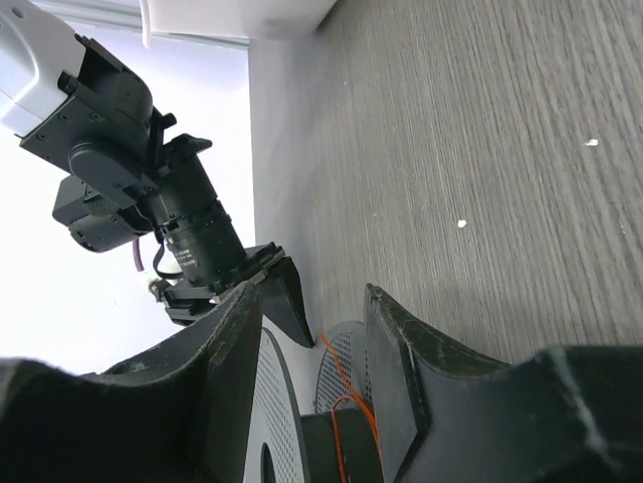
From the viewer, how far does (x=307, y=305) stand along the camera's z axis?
386 mm

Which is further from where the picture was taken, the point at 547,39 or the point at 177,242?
the point at 177,242

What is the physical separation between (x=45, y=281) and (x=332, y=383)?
1.681 ft

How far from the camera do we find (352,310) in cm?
28.4

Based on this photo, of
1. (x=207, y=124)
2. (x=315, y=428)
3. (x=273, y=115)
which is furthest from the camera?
(x=207, y=124)

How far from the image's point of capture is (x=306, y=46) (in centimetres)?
39.5

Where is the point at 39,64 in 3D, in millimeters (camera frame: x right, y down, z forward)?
(-158, -100, 218)

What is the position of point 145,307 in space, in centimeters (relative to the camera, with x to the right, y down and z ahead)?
(-28.4, 10.2, 62.8)

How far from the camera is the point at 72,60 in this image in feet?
0.79

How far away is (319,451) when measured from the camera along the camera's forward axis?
225 millimetres

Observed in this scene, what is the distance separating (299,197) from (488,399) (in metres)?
0.38

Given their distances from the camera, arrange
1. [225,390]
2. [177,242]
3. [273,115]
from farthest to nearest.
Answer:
1. [273,115]
2. [177,242]
3. [225,390]

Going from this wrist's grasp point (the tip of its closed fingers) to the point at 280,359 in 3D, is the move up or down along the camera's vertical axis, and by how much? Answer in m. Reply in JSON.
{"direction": "down", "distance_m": 0.043}

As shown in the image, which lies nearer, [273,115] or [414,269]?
[414,269]

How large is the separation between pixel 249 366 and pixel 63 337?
1.972 feet

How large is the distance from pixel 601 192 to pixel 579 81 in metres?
0.04

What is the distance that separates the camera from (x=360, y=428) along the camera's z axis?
0.799ft

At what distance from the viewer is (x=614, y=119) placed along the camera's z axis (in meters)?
0.11

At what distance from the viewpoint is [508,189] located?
147 mm

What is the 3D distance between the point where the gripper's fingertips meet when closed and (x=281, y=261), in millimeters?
205

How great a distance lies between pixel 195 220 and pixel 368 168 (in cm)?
14.3

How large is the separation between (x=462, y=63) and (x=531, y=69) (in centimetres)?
4.1

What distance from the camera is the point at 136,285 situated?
2.073 ft

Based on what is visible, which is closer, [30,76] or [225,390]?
[225,390]

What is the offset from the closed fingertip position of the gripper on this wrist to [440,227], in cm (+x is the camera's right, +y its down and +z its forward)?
(5.9, -2.6, 3.7)

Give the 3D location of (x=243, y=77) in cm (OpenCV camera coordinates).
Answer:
(-15.9, -33.4, 79.3)

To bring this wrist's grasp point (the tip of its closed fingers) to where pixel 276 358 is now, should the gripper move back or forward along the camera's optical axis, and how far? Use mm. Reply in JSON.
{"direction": "forward", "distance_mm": 62}
